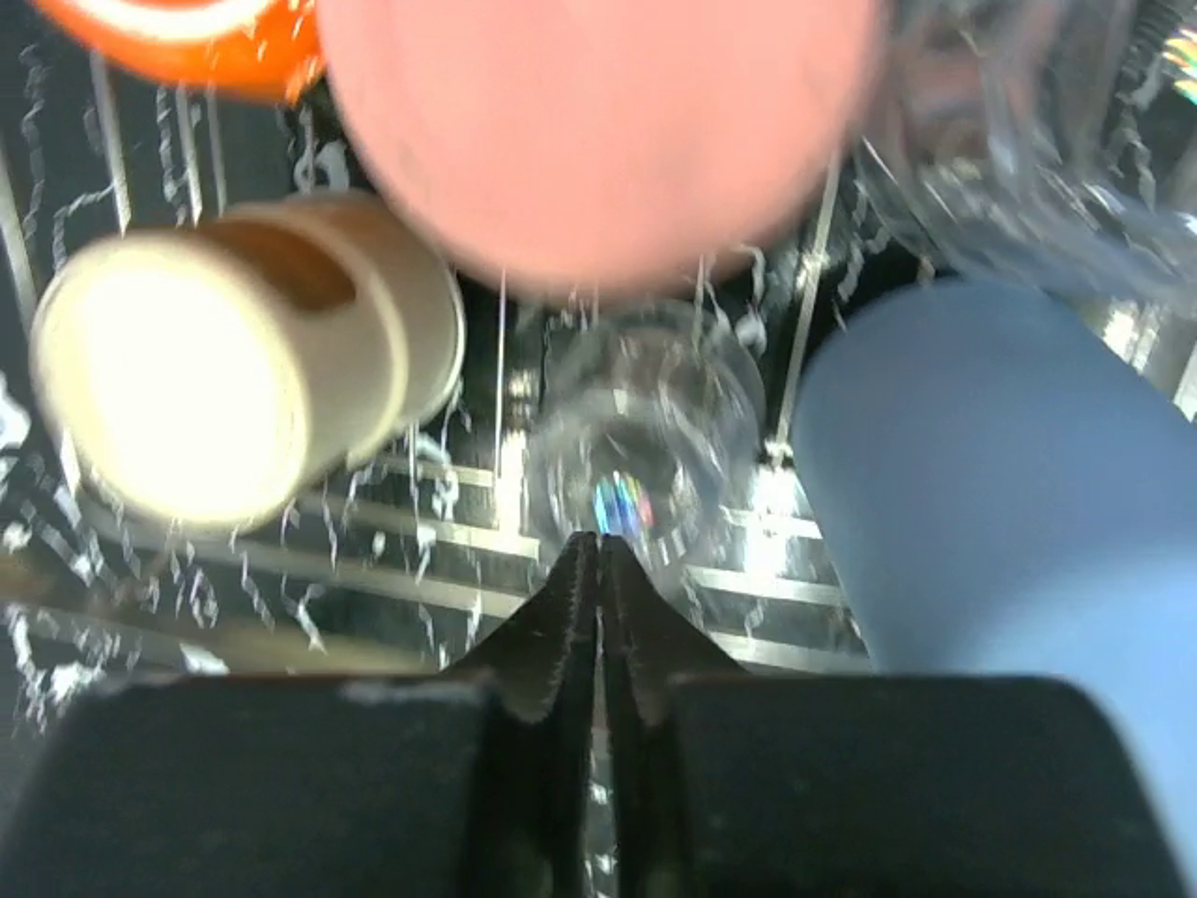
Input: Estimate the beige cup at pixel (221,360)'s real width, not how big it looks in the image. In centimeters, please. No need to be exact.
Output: 6
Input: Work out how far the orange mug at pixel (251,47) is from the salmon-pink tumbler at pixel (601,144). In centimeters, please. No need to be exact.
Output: 9
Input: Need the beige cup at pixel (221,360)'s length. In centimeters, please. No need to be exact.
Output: 11
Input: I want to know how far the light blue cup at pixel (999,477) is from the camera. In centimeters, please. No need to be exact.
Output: 11
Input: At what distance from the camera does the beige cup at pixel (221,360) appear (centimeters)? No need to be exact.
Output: 15
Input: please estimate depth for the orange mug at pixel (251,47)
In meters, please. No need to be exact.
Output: 0.13
